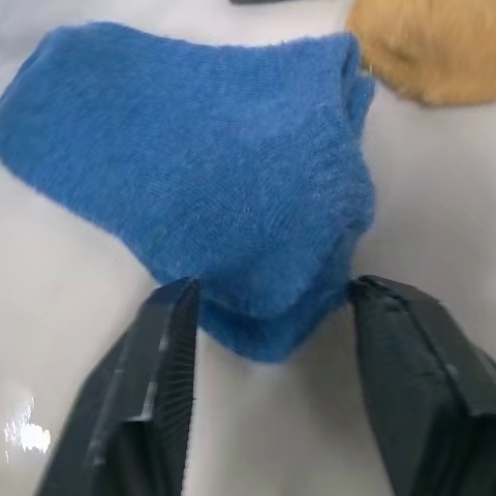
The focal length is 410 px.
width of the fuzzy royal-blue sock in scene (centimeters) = 8.9
